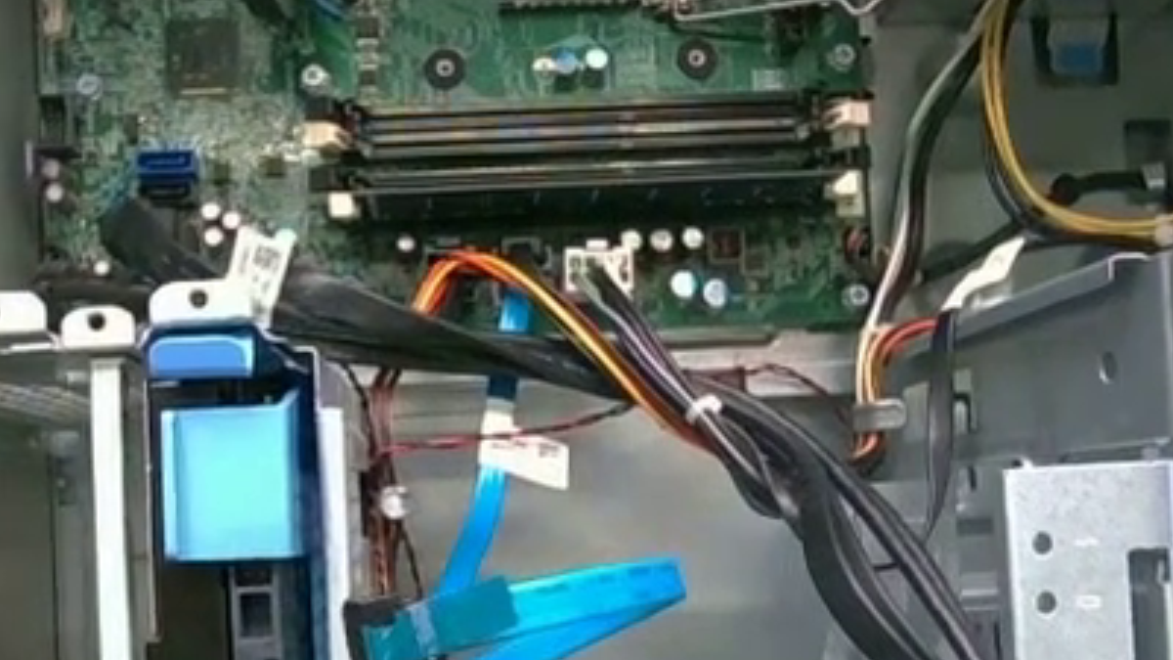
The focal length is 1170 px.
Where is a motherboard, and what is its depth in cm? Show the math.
Location: (370, 13)
Edges: (42, 52), (866, 52)
Size in pixels = 866 - 42 = 824 px
Physical size ~ 24.4 cm
Distance from the camera = focal length * physical size / size in pixels = 1170 * 24.4 / 824 = 34.6 cm
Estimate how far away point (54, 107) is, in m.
0.336
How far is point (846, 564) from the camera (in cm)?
24.4
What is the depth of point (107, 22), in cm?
34.2
